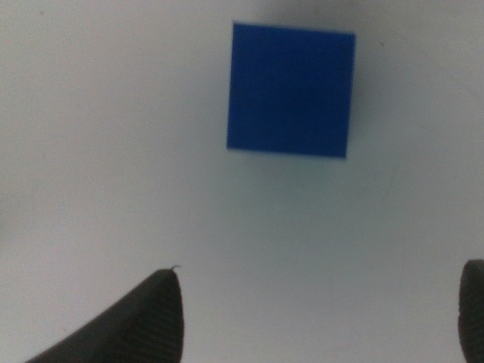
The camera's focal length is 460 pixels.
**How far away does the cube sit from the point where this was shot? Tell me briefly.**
The cube sits about 7.0 in away.

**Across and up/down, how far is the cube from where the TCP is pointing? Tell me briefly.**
Shift 0.3 in to the left and 1.6 in up.

